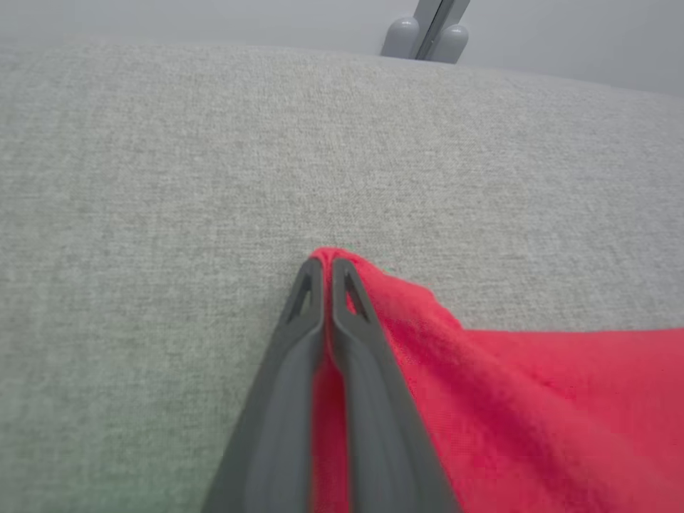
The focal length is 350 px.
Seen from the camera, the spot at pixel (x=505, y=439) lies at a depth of 0.095 meters.
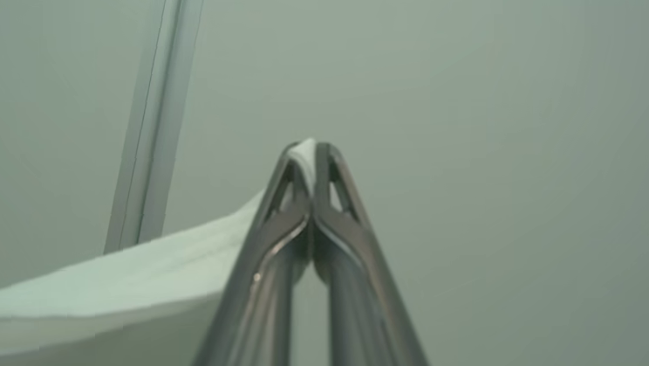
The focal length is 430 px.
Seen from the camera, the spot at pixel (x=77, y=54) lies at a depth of 0.584 meters.
